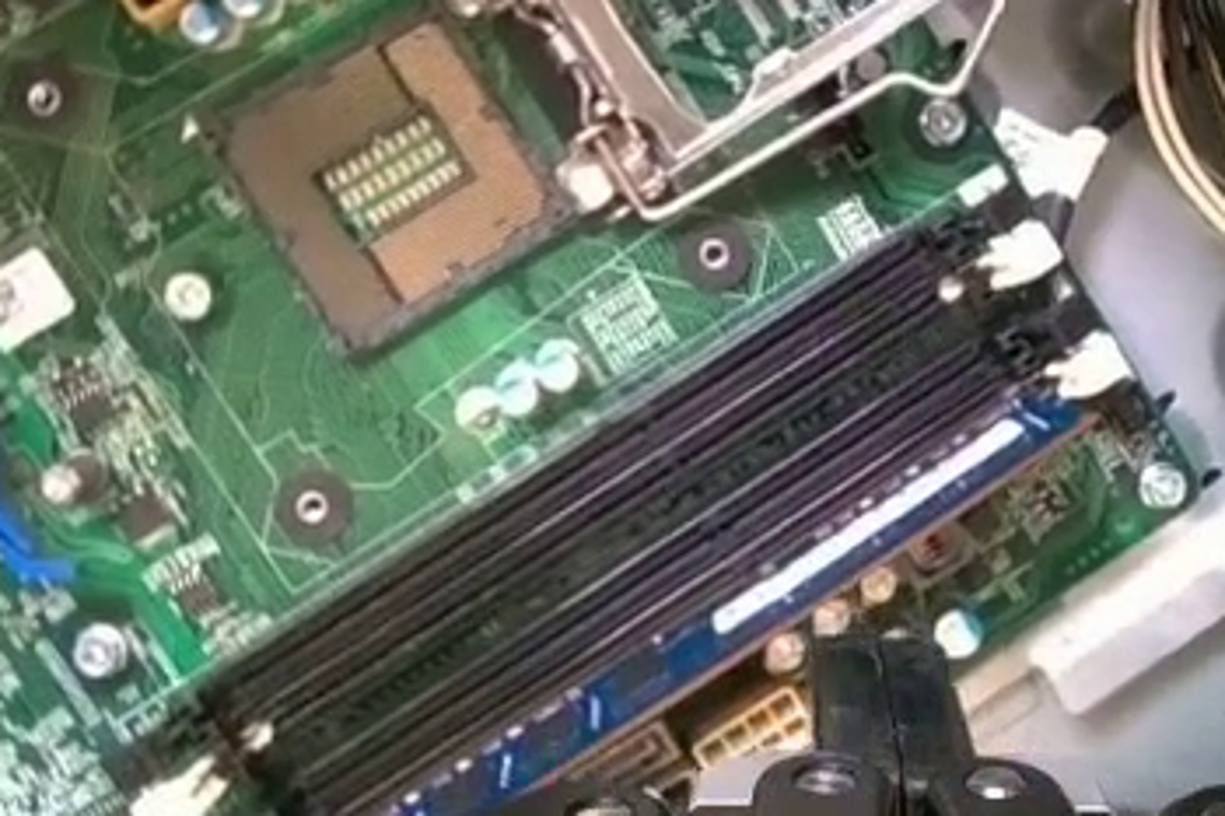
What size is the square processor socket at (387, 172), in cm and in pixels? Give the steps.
Actual size ~ 4.1 cm
Opposite edges: (319, 67), (464, 291)
Size in the image = sqrt((464 - 319)**2 + (291 - 67)**2) = 267 px
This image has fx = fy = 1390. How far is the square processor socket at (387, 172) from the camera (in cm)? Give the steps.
Depth = focal length * actual size / size in the image = 1390 * 4.1 / 267 = 21.3 cm
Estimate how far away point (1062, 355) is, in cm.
21.8
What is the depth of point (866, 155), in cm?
21.9
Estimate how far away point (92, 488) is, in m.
0.21
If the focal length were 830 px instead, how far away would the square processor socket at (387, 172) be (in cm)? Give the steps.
Depth = focal length * actual size / size in the image = 830 * 4.1 / 267 = 12.7 cm
